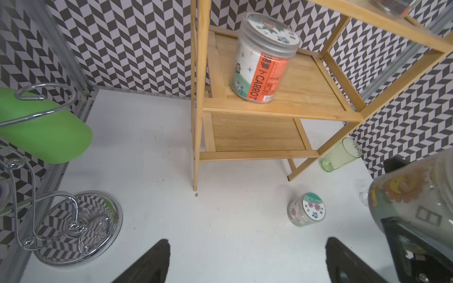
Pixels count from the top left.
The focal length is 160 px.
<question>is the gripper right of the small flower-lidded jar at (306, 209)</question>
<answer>No.</answer>
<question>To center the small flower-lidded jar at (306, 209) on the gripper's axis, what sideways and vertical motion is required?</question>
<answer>Right 0.184 m; down 0.248 m.</answer>
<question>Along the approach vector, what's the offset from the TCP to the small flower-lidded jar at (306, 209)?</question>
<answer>0.268 m.</answer>
